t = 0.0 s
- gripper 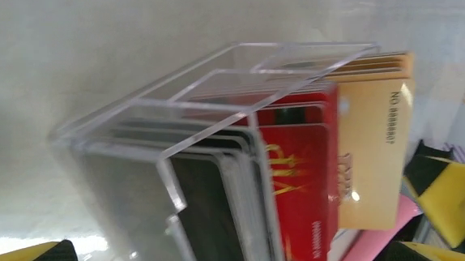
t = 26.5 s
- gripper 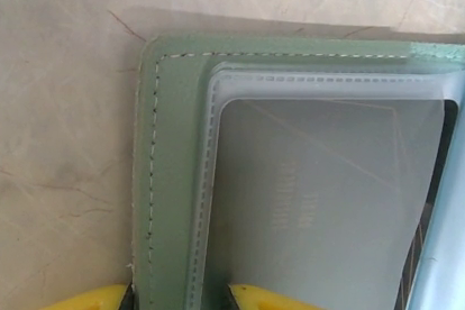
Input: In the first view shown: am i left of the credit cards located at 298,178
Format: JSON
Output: {"result": true}
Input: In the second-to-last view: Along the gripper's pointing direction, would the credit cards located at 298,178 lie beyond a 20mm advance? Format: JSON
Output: {"result": true}
